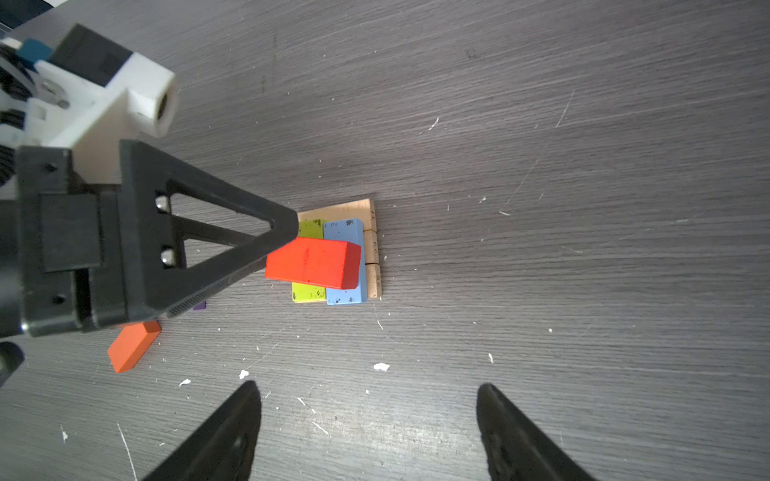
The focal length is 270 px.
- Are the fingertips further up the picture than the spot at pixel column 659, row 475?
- yes
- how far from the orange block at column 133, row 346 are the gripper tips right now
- ~33.1 cm
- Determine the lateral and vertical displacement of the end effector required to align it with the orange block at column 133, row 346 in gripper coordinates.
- 25.6 cm left, then 14.0 cm down
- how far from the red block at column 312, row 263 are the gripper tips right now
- ~10.1 cm
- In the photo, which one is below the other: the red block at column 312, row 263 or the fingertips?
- the fingertips
